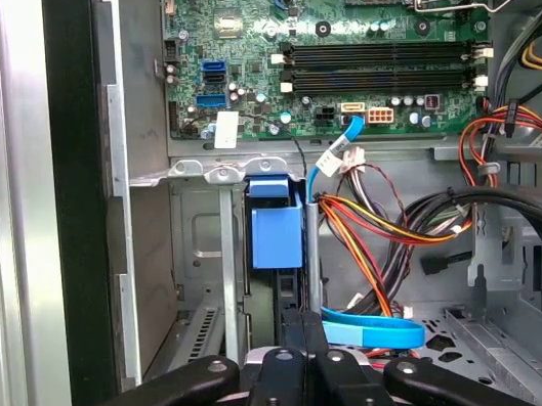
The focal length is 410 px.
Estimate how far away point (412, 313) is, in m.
0.33
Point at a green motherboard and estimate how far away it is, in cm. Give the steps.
Position in the image: (291, 30)
Edge pixels: (163, 31), (487, 31)
Size in pixels = 487 − 163 = 324 px
Real size ≈ 24.3 cm
Depth = focal length × real size ÷ size in pixels = 410 × 24.3 ÷ 324 = 30.8 cm
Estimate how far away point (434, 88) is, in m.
0.30
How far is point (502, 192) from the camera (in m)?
0.25
